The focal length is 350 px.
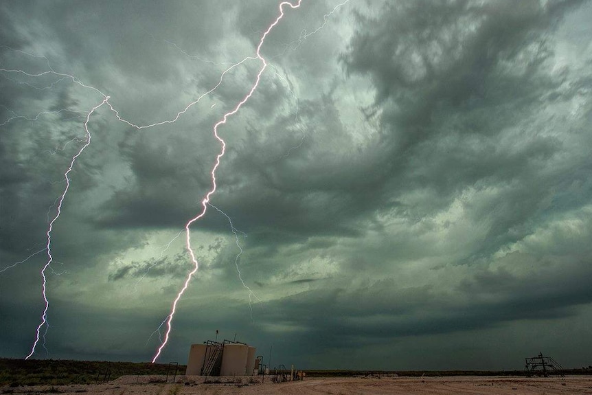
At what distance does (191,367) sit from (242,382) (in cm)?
1065

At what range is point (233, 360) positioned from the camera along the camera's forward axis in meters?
42.8

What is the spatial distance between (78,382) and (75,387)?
7211 mm

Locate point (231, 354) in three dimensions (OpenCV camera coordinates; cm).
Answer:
(-805, 1943, 4288)

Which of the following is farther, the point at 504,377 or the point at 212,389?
the point at 504,377

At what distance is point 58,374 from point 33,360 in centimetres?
3193

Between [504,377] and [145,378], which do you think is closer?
[145,378]

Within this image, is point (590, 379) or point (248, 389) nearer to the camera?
point (248, 389)

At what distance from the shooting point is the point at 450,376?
70000mm

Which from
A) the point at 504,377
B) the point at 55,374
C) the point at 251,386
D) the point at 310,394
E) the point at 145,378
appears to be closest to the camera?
the point at 310,394

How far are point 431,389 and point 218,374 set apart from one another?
2604 centimetres

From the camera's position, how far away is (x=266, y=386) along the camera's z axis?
3061 centimetres

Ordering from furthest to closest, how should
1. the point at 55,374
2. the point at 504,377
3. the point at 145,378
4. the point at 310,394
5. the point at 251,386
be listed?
the point at 504,377
the point at 55,374
the point at 145,378
the point at 251,386
the point at 310,394

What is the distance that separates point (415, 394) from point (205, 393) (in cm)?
1362

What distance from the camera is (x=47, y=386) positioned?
26.8 meters

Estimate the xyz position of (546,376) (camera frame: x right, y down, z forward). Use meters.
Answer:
(38.30, 27.32, 52.88)

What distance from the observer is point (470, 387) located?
29156 mm

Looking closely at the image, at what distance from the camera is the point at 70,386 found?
88.2 ft

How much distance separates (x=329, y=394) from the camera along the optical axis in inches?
889

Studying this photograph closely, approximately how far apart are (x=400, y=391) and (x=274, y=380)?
20560mm

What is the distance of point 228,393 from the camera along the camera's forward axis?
2322cm

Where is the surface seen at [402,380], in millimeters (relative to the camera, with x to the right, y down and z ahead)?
(14128, 24258, 45719)

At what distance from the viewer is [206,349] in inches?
1679
